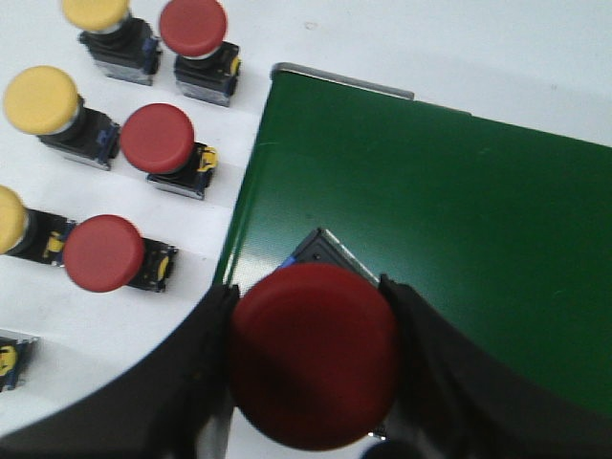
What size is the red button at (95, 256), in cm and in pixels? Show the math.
Physical span ≈ 3.8 cm
Edge pixels: (67, 271), (139, 235)
Apparent span = √((139 - 67)² + (271 - 235)²) = 80 px
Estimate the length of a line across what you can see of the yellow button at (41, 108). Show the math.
Physical span ≈ 3.7 cm
Edge pixels: (41, 66), (41, 134)
Apparent span = 134 - 66 = 68 px
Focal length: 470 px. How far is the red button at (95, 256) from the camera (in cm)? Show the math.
Depth = focal length × physical span / apparent span = 470 × 3.8 / 80 = 22.3 cm
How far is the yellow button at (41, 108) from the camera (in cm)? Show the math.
Depth = focal length × physical span / apparent span = 470 × 3.7 / 68 = 25.6 cm
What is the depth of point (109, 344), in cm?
29.3
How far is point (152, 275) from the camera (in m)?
0.265
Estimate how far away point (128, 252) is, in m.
0.231
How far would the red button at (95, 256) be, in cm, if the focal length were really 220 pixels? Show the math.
Depth = focal length × physical span / apparent span = 220 × 3.8 / 80 = 10.4 cm
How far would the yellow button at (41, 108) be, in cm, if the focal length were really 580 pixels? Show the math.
Depth = focal length × physical span / apparent span = 580 × 3.7 / 68 = 31.6 cm
